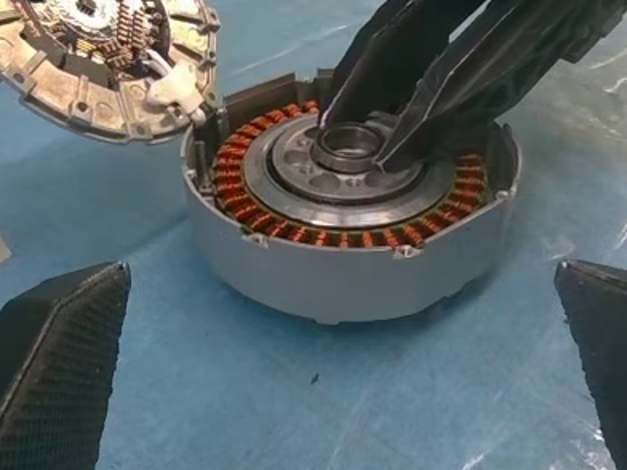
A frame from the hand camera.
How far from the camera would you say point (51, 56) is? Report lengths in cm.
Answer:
16.3 cm
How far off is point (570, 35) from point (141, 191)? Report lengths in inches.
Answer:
5.7 in
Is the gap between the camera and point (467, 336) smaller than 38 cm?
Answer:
yes
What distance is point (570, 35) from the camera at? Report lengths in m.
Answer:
0.175 m
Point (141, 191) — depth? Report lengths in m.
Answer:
0.223 m
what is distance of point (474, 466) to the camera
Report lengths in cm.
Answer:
14.3 cm
